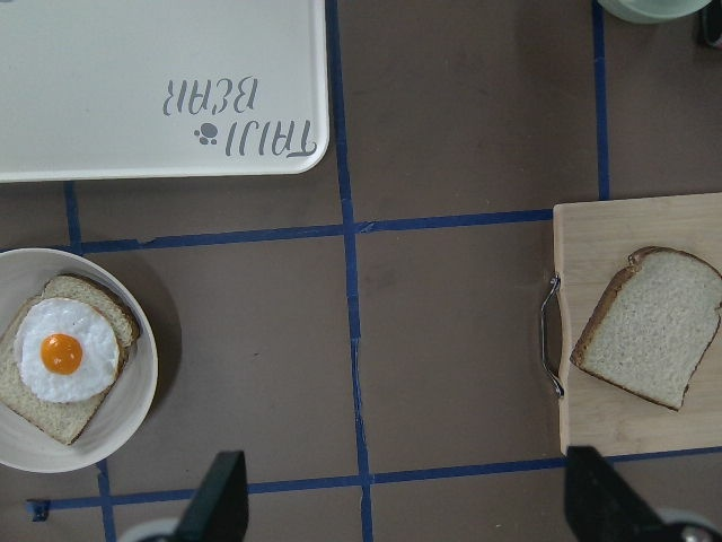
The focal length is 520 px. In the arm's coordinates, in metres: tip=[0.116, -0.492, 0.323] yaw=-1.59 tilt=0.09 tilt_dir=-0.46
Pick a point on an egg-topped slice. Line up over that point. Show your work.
Egg-topped slice: at (65, 350)
Where the gripper would land: (364, 323)
Error right in the picture ≈ -0.257 m
Error up in the picture ≈ -0.013 m
Picture right, in the arm's axes = (cos(yaw), sin(yaw)) = (cos(-1.59), sin(-1.59)) = (-0.019, -1.000)
Picture up, in the arm's axes = (-sin(yaw), cos(yaw)) = (1.000, -0.019)
Move = error right * picture right + error up * picture up = -0.257 * (-0.019, -1.000) + (-0.013) * (1.000, -0.019) = (-0.008, 0.257) m
Goal = tip + move = (0.116, -0.492) + (-0.008, 0.257) = (0.108, -0.235) m
Length of the move = sqrt((-0.008)^2 + 0.257^2) = 0.257 m
Lined up to begin with (within 0.02 m)? 0.257 >= 0.02, so no
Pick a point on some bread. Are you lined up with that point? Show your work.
Bread: at (650, 330)
Where the gripper would land: (364, 323)
Error right in the picture ≈ 0.254 m
Error up in the picture ≈ -0.009 m
Picture right, in the arm's axes = (cos(yaw), sin(yaw)) = (cos(-1.59), sin(-1.59)) = (-0.019, -1.000)
Picture up, in the arm's axes = (-sin(yaw), cos(yaw)) = (1.000, -0.019)
Move = error right * picture right + error up * picture up = 0.254 * (-0.019, -1.000) + (-0.009) * (1.000, -0.019) = (-0.014, -0.254) m
Goal = tip + move = (0.116, -0.492) + (-0.014, -0.254) = (0.102, -0.746) m
Length of the move = sqrt((-0.014)^2 + (-0.254)^2) = 0.254 m
Lined up (within 0.02 m)? 0.254 >= 0.02, so no
